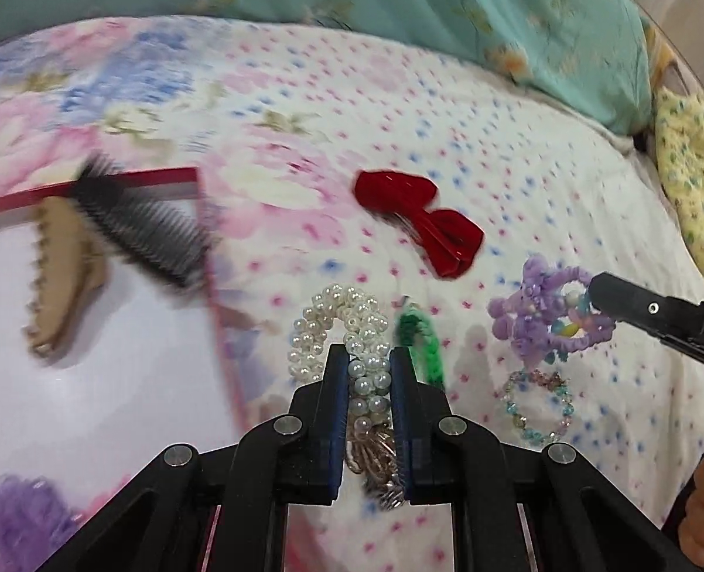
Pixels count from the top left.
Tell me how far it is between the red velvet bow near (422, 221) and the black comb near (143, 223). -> approx 22.4 centimeters
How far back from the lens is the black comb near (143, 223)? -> Depth: 21.7 centimeters.
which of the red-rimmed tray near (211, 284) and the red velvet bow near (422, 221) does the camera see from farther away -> Probably the red velvet bow.
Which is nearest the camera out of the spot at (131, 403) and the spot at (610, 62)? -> Looks like the spot at (131, 403).
